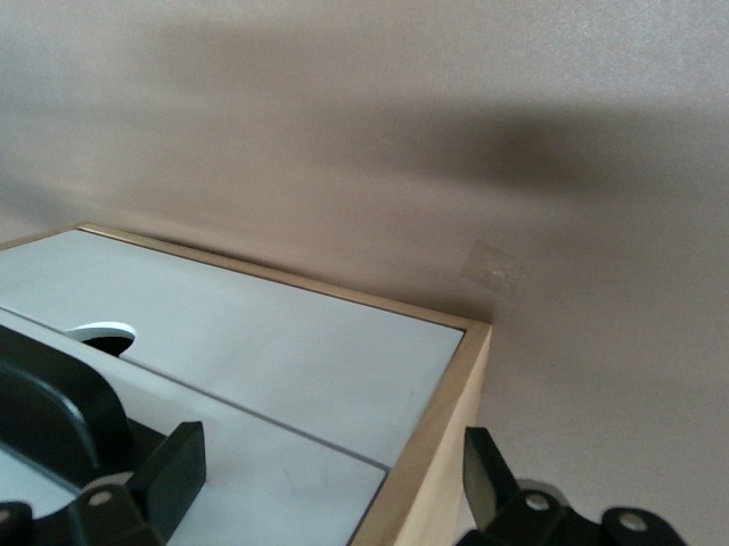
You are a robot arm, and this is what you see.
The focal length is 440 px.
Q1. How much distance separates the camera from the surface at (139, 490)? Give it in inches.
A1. ~4.4 in.

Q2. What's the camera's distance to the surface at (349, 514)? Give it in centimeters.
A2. ~13.4 cm.

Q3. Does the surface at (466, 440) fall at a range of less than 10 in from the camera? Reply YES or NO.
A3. YES.

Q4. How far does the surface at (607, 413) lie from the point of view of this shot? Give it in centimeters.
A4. ~23.1 cm.

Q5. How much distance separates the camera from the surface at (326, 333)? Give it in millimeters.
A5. ~222 mm.

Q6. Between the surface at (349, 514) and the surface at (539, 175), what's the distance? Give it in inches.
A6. ~6.3 in.

